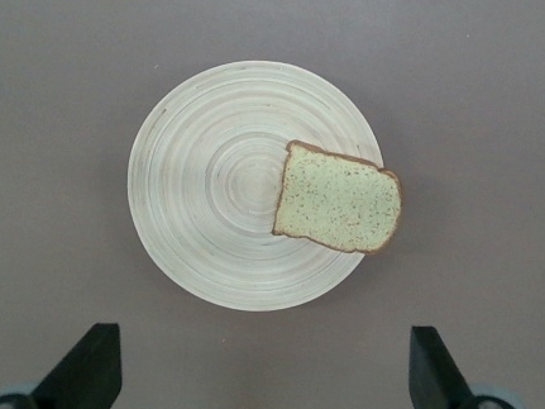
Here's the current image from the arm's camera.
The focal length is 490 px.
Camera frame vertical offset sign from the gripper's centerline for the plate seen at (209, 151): Up
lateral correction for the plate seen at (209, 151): Left
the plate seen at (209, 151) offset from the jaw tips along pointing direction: 42.7 centimeters
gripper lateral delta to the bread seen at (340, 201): Right: 5.8 centimeters
